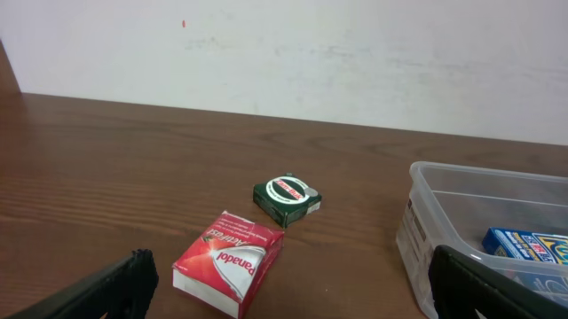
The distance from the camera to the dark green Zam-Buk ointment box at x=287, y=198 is 34.7cm.
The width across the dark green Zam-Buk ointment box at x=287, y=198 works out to 6.2cm.
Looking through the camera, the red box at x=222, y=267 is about 24.6cm away.
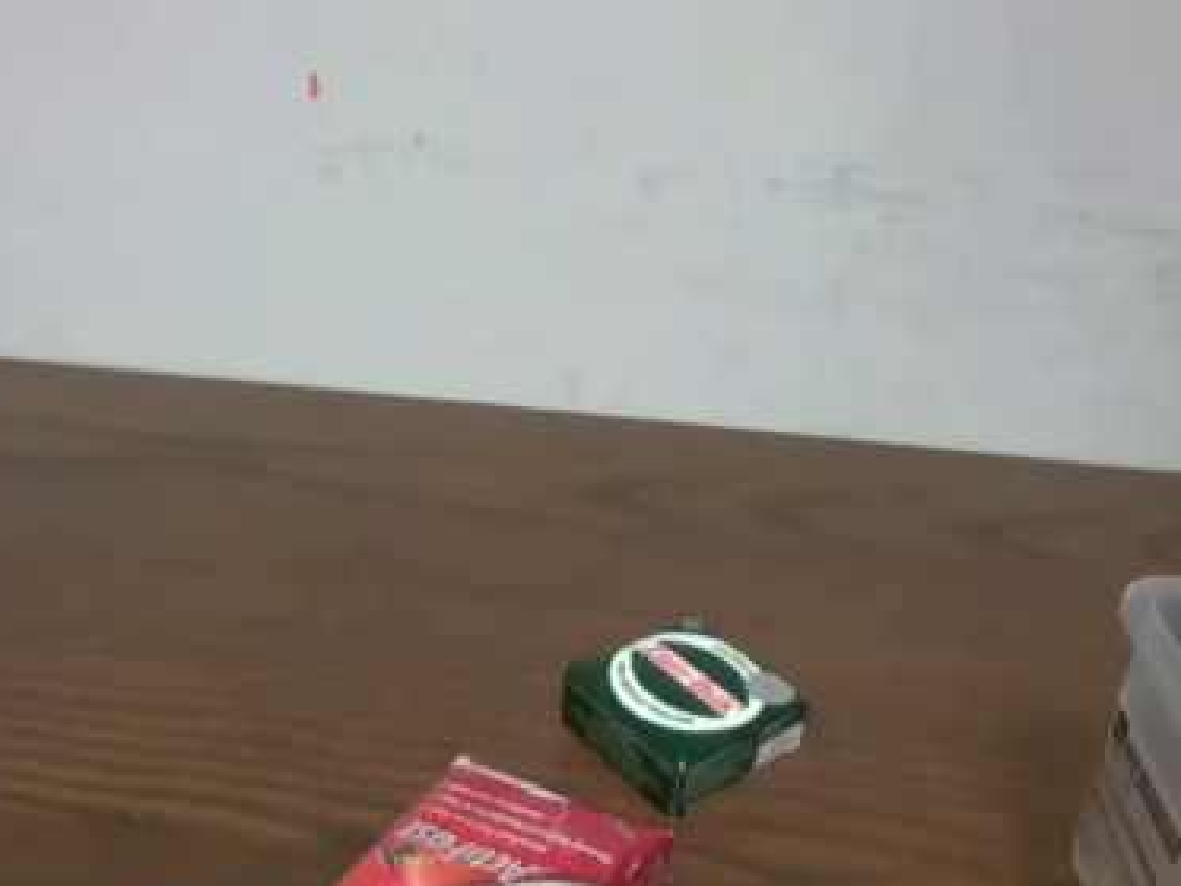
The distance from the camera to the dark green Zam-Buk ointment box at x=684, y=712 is 34.8cm.
